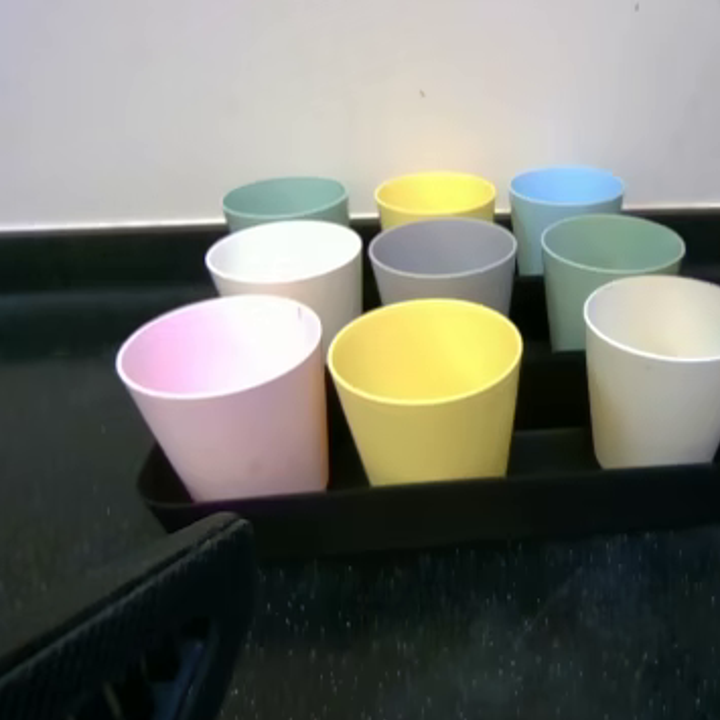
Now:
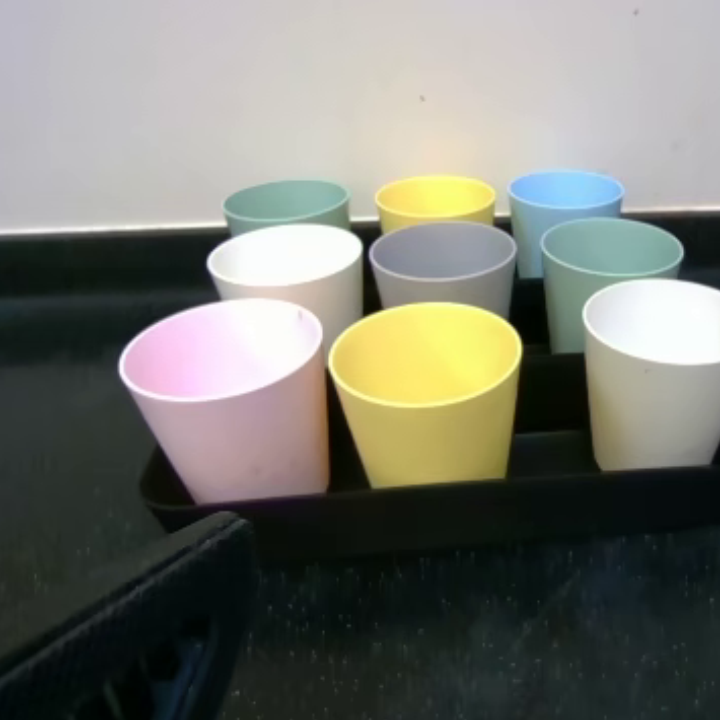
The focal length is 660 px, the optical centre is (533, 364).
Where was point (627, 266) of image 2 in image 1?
[628, 263]
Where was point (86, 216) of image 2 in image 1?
[84, 212]
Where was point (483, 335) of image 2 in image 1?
[483, 332]
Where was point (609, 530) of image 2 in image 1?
[610, 528]
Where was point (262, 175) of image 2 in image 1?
[261, 171]
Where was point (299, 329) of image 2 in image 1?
[298, 326]
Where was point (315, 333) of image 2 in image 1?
[314, 330]
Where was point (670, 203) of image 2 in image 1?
[671, 200]
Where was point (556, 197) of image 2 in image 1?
[557, 194]
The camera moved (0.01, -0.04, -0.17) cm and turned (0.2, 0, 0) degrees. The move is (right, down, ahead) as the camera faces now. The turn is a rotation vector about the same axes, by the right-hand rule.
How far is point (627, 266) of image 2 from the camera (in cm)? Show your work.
Same point in image 1: (628, 263)
Lens distortion: small
With the camera's turn undone = (628, 263) rotated by (-0.2, 0, 0) degrees = (628, 265)
Shift in x = 628 - 627 = 1 px, too small to triangulate
Depth by eye: about 39.9 cm
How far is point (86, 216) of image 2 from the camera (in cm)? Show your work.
Same point in image 1: (84, 212)
Lens distortion: small
With the camera's turn undone = (84, 212) rotated by (-0.2, 0, 0) degrees = (84, 214)
Shift in x = 84 - 86 = -2 px, too small to triangulate
Depth by eye: about 47.4 cm
